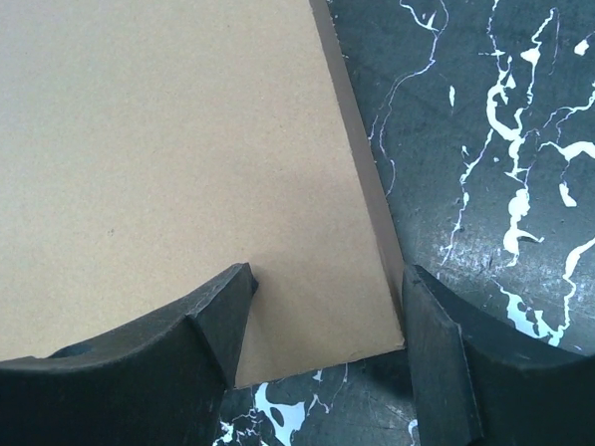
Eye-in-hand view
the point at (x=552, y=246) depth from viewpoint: 6.8 inches
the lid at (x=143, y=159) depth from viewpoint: 7.4 inches
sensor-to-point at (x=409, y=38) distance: 8.4 inches
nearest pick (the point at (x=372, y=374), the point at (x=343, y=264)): The point at (x=343, y=264)
